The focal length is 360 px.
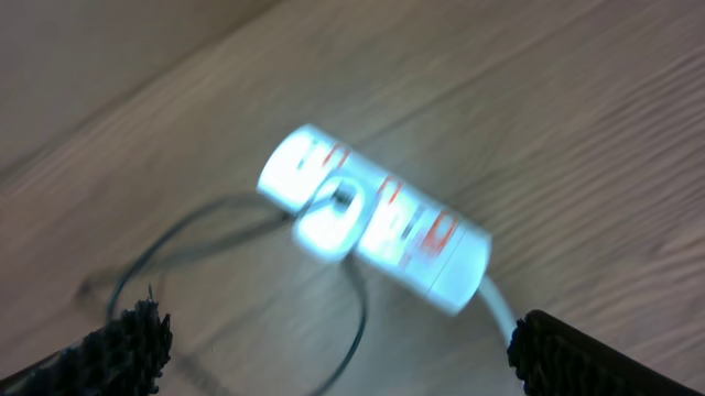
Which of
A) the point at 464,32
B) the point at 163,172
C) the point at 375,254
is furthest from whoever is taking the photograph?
the point at 163,172

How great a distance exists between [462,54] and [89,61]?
14.88 inches

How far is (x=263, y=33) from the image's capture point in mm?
359

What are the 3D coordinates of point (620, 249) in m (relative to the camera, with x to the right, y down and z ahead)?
(0.228, 0.044, 0.297)

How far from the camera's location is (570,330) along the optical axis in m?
0.079

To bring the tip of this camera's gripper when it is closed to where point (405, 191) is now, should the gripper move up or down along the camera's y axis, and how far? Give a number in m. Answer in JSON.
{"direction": "up", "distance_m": 0.039}

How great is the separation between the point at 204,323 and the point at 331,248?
16.0 centimetres

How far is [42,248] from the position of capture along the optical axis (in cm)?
36.9

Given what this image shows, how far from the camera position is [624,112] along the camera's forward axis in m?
0.307

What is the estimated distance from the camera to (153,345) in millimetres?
86

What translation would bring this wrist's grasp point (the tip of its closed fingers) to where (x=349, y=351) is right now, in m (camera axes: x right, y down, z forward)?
(0.001, 0.103, 0.223)

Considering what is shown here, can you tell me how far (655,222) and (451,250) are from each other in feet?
0.576

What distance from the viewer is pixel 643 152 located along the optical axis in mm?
302

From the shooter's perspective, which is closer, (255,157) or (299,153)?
(299,153)

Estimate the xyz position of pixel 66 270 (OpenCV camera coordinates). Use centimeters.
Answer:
(-29.0, 7.5, 36.3)

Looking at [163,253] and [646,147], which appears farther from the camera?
[163,253]

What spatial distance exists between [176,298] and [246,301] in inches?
2.79

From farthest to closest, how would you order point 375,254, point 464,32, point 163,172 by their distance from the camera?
1. point 163,172
2. point 464,32
3. point 375,254

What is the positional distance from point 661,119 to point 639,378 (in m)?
0.340

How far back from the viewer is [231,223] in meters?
0.344

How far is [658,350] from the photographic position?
28.7 cm

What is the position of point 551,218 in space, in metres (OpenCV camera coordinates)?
(0.174, 0.019, 0.306)

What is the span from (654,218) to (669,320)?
83mm

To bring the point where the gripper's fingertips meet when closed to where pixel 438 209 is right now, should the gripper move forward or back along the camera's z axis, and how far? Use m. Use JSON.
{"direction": "forward", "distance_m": 0.208}

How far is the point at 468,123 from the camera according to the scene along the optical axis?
1.061 feet

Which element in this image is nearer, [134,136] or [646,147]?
[646,147]

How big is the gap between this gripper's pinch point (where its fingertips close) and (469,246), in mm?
216
